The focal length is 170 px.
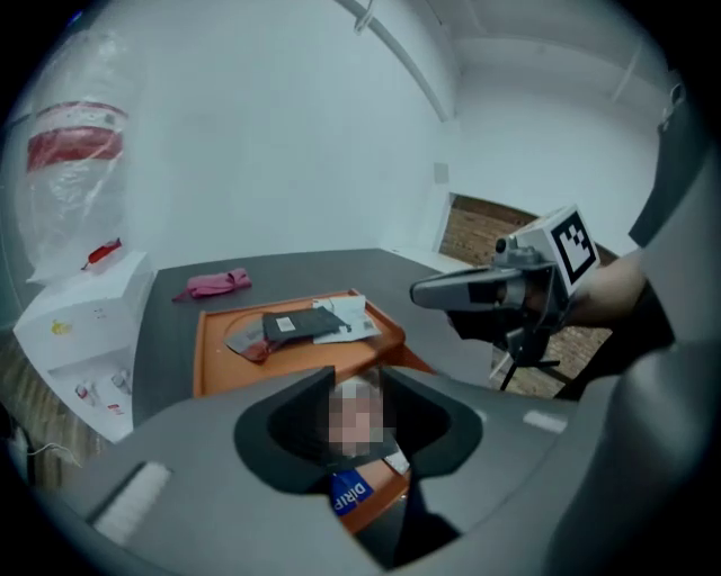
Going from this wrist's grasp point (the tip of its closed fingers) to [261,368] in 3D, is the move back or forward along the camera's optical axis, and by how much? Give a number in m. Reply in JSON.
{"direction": "forward", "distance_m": 0.034}

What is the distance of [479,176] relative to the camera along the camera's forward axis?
1133 mm

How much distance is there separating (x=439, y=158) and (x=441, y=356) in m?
1.65

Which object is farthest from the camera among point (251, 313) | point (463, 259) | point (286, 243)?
point (463, 259)

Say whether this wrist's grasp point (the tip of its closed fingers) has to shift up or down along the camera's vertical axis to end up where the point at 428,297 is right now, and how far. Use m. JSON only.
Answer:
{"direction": "up", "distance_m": 0.042}

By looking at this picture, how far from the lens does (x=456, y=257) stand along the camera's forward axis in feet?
4.96

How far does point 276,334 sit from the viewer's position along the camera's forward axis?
169 millimetres

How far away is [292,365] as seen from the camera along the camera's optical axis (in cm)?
15.7

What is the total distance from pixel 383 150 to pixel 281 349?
1049mm

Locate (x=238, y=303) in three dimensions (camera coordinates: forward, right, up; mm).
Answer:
(330, -256, -38)

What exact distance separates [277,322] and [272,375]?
0.228 ft

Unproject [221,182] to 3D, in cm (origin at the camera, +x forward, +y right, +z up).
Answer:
(39.4, -40.9, 31.5)

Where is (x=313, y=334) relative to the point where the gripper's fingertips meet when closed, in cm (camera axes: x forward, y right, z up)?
(8.7, -5.8, -0.5)

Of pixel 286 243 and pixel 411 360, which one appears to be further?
pixel 286 243

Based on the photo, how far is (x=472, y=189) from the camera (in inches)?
47.40

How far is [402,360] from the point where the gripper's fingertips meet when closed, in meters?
0.14

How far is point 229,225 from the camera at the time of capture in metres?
0.47

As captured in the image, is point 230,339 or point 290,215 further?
point 290,215

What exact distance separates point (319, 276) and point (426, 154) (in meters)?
1.29

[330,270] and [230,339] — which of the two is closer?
[230,339]

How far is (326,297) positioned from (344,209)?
0.65 metres

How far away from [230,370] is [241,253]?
548 millimetres

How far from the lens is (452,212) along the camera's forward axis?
4.773 ft

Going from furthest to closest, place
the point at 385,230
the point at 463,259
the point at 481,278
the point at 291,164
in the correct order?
1. the point at 463,259
2. the point at 385,230
3. the point at 291,164
4. the point at 481,278

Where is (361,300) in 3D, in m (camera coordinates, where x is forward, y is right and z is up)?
(0.266, 0.009, -0.024)

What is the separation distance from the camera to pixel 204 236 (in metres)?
0.43

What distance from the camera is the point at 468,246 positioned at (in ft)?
4.68
